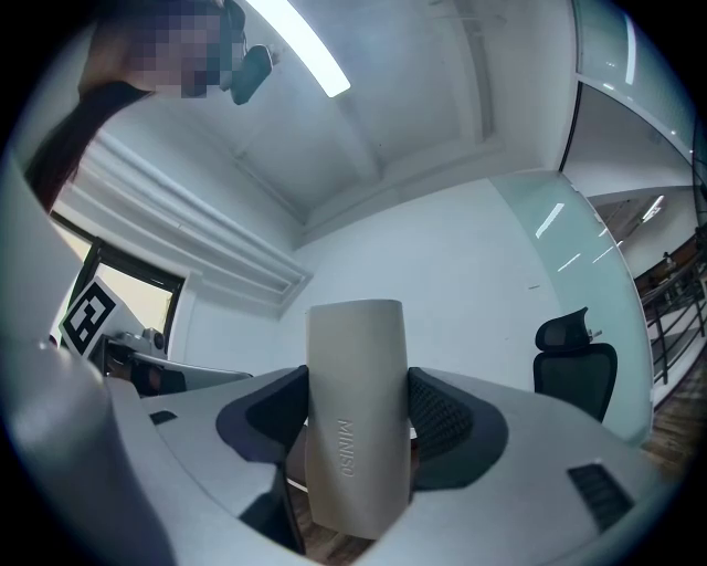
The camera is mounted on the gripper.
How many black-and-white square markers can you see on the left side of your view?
I can see one black-and-white square marker.
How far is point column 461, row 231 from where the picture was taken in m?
1.37
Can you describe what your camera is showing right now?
I'm looking out over a gripper with an upright beige object between its dark pads, in a white-walled office with a black chair, glass panels and a person at the upper left whose face is blurred.
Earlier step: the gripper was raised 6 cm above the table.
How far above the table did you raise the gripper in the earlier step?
6 cm
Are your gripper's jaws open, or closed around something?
Closed around an object
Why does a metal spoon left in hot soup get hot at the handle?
Metal conducts heat well, so heat travels from the soup along the spoon to its handle.
